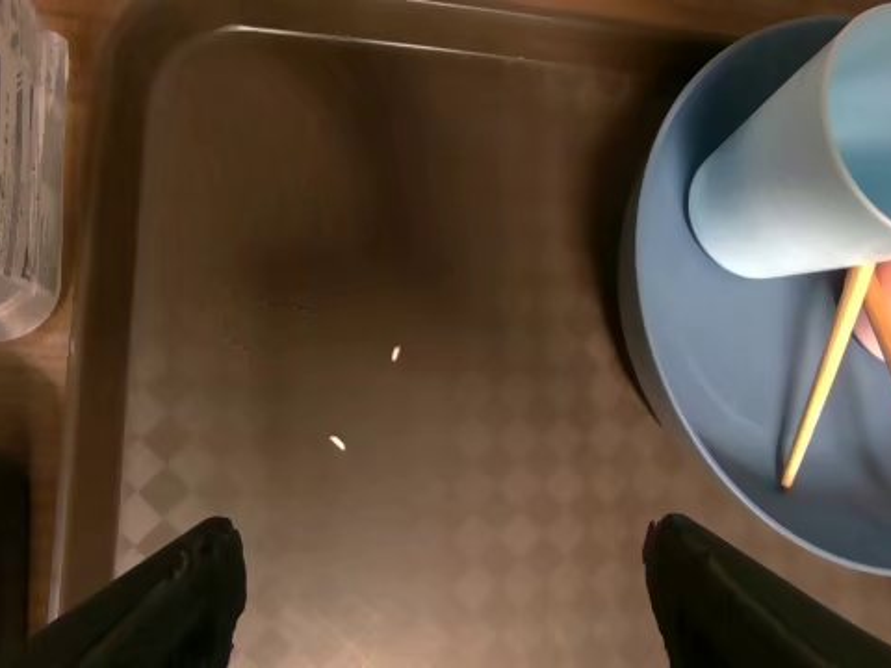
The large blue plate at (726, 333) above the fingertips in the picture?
yes

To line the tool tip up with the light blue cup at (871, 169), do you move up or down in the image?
up

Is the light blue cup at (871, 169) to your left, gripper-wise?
no

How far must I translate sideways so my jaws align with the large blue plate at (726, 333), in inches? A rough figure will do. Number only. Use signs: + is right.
5

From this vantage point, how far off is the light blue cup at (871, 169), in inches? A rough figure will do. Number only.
8

